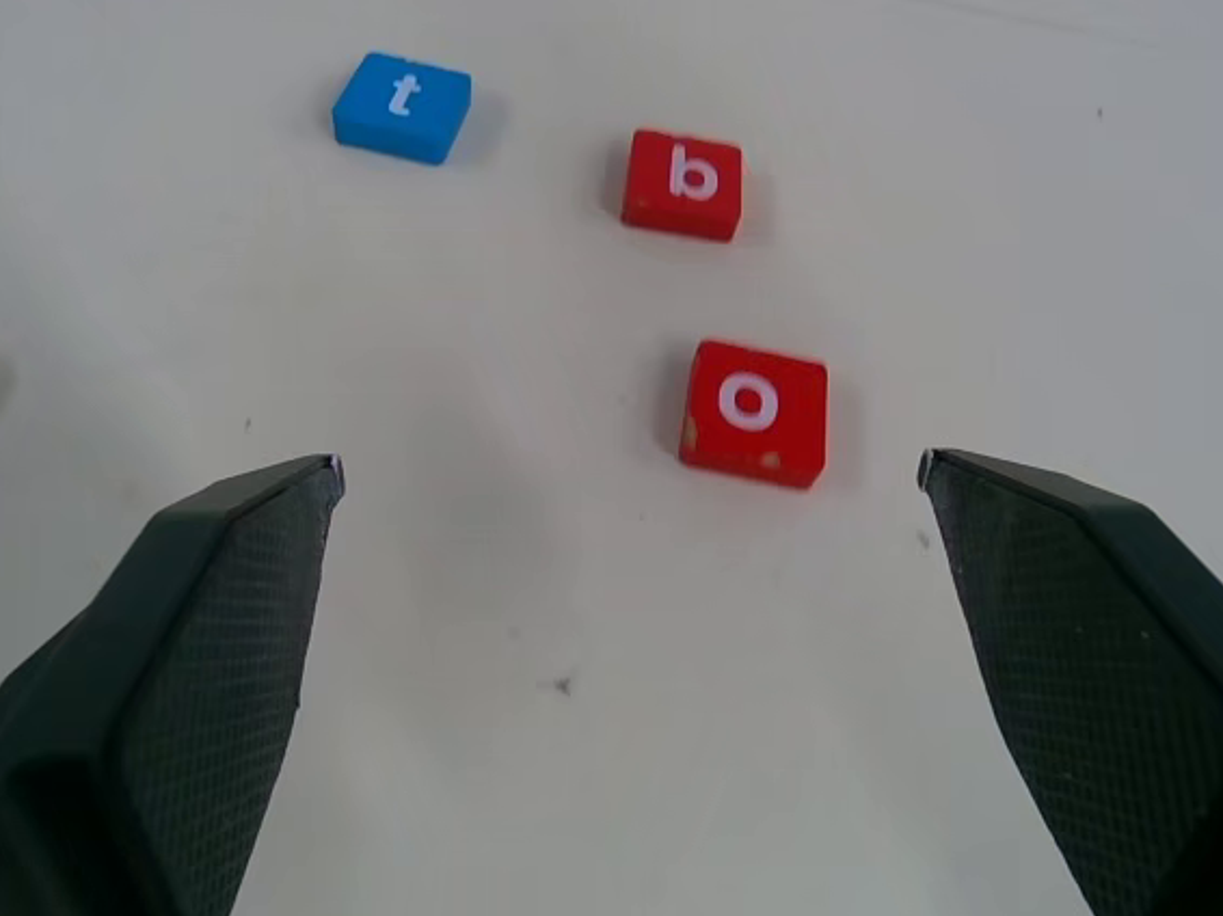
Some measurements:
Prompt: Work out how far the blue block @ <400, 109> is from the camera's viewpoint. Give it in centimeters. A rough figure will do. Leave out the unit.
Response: 24

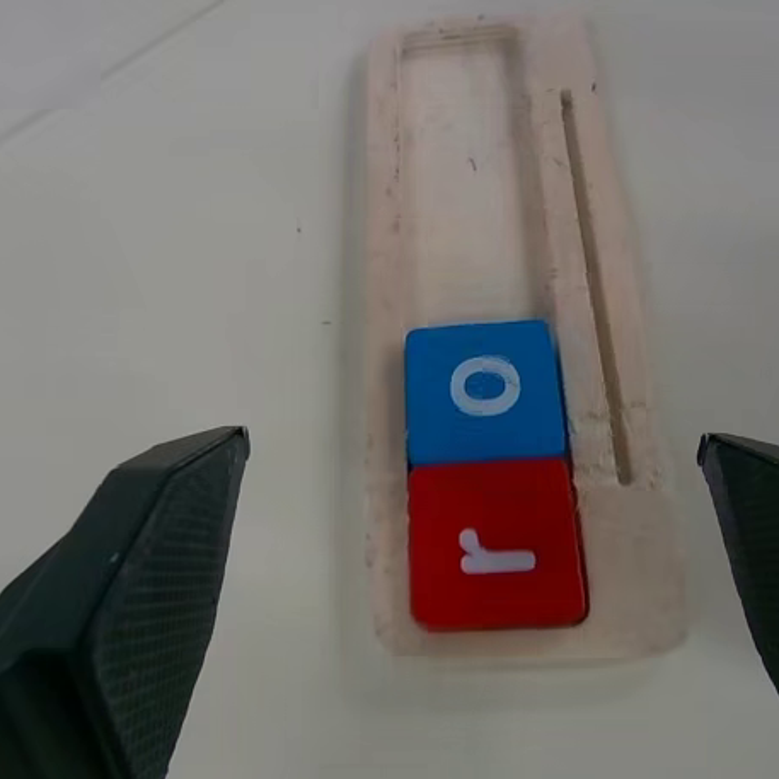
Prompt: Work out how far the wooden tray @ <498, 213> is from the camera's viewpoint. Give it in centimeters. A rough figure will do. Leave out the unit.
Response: 18

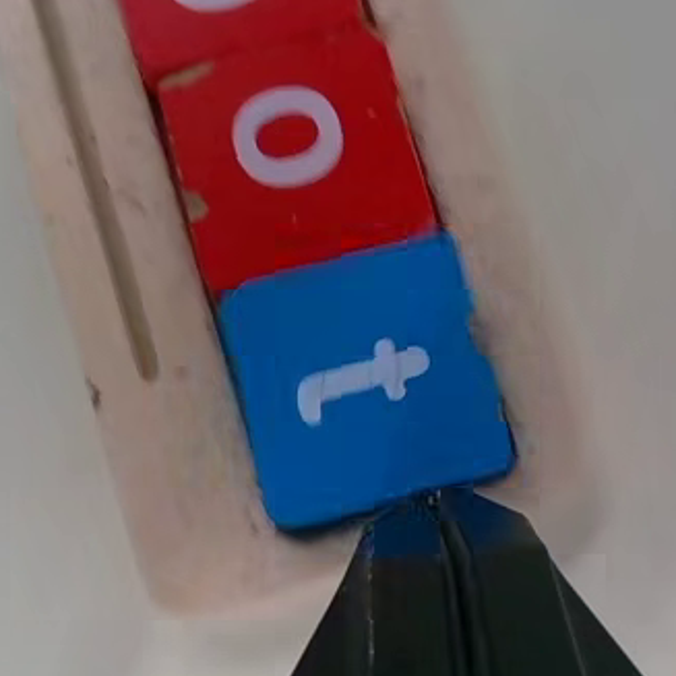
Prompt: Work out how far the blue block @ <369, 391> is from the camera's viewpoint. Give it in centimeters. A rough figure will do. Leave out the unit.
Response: 10

